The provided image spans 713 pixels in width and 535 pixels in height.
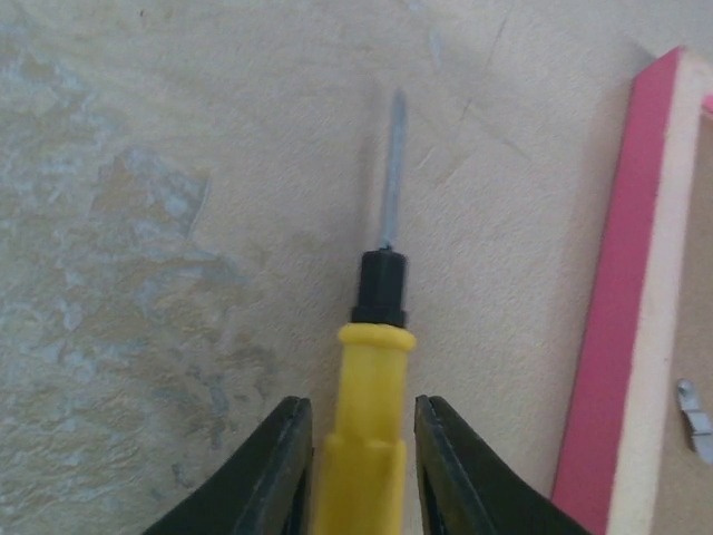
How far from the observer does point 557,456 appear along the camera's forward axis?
0.13m

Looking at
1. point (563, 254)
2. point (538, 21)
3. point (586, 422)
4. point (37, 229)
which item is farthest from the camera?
point (538, 21)

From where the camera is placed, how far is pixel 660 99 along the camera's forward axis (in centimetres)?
15.9

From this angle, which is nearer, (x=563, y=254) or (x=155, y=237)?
(x=155, y=237)

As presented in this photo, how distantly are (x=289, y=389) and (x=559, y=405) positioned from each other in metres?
0.08

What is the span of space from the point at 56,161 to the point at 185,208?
3.1cm

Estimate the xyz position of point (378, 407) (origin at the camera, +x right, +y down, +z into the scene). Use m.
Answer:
(0.004, 0.027, 0.086)

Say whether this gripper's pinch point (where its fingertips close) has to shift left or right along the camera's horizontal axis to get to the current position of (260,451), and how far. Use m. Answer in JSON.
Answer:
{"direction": "left", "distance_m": 0.017}

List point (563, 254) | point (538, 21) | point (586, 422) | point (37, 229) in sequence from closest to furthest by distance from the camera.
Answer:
point (37, 229) → point (586, 422) → point (563, 254) → point (538, 21)

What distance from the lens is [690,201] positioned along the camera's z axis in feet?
0.55

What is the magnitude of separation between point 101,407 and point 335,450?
0.171 ft

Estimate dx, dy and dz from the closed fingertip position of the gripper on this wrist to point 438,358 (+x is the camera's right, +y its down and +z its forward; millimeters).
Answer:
(21, -9, 26)

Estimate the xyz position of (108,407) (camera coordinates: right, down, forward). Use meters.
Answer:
(-0.054, 0.030, 0.094)

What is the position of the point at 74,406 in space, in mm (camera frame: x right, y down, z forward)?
(-61, 29, 92)

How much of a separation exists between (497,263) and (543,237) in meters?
0.02

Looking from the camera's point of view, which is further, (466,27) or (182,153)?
(466,27)

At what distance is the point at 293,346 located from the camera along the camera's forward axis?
11.0cm

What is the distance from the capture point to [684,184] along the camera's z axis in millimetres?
146

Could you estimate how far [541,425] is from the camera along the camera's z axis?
0.13 m

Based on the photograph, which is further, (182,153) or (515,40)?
(515,40)

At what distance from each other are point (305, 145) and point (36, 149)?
6.5 cm

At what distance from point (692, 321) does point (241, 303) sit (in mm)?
157

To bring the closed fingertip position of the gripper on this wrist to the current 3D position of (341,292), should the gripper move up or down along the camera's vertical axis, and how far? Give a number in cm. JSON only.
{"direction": "up", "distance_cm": 2.7}

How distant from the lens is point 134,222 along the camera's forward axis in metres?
0.10

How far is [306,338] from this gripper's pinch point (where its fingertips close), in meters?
0.03

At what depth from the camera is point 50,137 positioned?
0.335 feet

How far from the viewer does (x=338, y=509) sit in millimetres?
81
